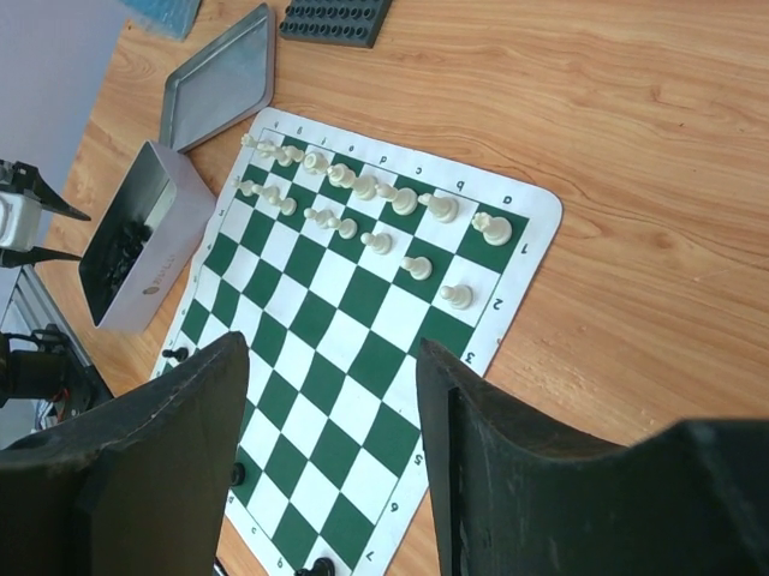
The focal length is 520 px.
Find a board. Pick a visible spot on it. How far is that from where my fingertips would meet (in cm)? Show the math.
Where the fingertips would meet: at (330, 347), depth ≈ 14.9 cm
Board: at (332, 312), depth ≈ 40.1 cm
Ahead = object depth - fingertip depth = 40.1 - 14.9 = 25.2 cm
Right of the fingertips ≈ -0.8 cm
Down from the fingertips ≈ 0.3 cm
Distance = sqrt(ahead^2 + right^2 + down^2) = sqrt(25.2^2 + (-0.8)^2 + 0.3^2) = 25.2 cm
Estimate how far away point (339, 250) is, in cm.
40.9
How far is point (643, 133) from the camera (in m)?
0.279
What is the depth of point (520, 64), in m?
0.336
